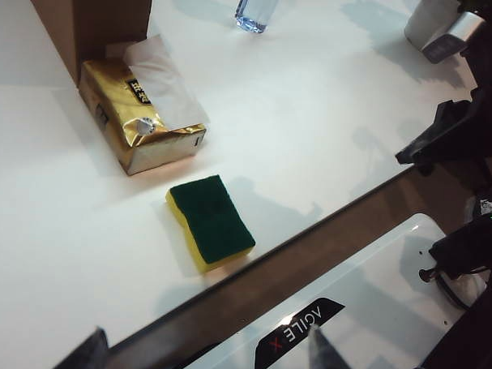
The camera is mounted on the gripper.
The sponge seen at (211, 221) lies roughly 34 cm from the fingertips.
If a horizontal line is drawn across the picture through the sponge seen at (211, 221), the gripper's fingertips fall below it.
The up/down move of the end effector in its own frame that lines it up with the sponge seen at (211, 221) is 16 cm down.
